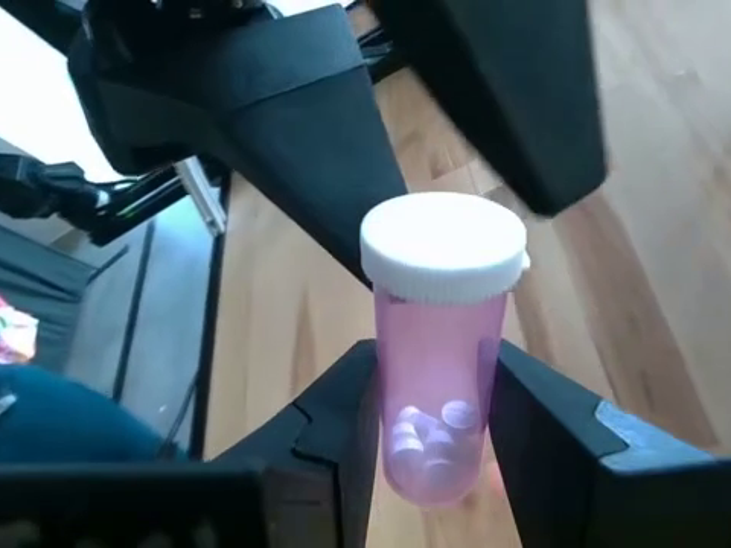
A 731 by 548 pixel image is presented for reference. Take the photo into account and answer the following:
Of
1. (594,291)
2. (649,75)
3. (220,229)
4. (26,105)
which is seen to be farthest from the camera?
(26,105)

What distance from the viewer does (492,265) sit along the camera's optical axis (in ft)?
0.238

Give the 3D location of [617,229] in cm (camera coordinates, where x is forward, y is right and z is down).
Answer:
(33.4, 17.6, -3.1)

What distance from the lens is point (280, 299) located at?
49.5 cm

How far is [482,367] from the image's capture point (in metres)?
0.087

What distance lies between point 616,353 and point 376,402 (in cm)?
26.2

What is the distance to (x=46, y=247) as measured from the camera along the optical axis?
2.419 metres

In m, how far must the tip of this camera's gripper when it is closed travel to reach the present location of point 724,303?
0.259

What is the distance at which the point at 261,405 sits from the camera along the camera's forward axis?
44.7cm

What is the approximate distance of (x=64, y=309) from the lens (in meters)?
2.358

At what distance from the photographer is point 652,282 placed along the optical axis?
306 mm

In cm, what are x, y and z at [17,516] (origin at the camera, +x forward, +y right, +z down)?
(3.7, -2.5, 1.8)

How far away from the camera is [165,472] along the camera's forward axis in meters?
0.036

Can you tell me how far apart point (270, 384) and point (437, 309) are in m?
0.398

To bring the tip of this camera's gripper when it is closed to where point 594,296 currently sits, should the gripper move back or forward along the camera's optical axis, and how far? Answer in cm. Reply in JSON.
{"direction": "forward", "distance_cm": 21.4}

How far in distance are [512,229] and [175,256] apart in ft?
7.577

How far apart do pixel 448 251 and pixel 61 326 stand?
2648mm

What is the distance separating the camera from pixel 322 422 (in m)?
0.068

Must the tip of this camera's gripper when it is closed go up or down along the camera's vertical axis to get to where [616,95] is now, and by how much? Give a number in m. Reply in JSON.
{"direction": "up", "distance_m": 0.161}

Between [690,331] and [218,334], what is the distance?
425 millimetres

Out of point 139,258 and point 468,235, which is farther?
point 139,258

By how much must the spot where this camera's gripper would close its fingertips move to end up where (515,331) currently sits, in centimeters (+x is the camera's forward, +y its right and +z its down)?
(23.5, 9.0, 2.2)

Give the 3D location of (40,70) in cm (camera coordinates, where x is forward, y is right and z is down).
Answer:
(224.8, -144.3, -90.3)

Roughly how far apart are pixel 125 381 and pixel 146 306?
329 millimetres

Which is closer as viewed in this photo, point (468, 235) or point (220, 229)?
point (468, 235)

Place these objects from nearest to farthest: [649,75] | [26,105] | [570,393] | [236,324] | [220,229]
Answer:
[570,393] → [649,75] → [236,324] → [220,229] → [26,105]

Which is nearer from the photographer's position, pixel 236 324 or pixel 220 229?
pixel 236 324
